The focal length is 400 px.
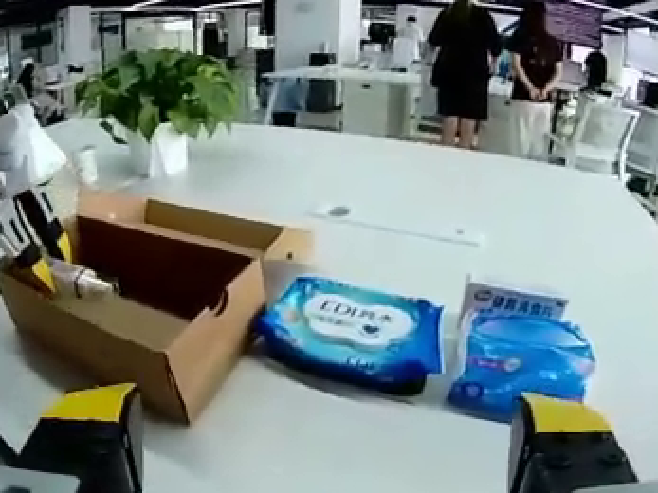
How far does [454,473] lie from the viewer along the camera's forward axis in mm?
277

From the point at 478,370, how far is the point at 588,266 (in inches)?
14.53

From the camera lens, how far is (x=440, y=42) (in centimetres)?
261.8

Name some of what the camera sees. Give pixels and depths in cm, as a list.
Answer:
- potted plant (156, 99): 74.9 cm
- white table (330, 478): 27.7 cm
- blue wipes pack (351, 328): 38.6 cm
- bottle (80, 283): 36.9 cm

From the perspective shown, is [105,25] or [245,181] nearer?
[245,181]

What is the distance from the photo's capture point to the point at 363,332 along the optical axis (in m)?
0.380

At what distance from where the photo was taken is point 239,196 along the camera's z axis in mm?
777

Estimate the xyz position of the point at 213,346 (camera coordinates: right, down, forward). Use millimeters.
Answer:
(-99, 87, 329)

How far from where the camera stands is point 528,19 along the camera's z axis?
2308mm

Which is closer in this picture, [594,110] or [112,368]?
[112,368]

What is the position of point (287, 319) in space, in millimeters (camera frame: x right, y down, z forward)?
(-41, 73, 396)

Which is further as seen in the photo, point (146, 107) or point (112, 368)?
point (146, 107)

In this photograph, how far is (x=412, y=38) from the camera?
5231 millimetres

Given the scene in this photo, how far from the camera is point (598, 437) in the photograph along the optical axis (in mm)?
76

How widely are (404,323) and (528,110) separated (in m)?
2.716

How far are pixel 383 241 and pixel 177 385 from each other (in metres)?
0.413

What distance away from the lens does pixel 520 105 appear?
253.2cm

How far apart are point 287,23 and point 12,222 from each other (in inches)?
232.09
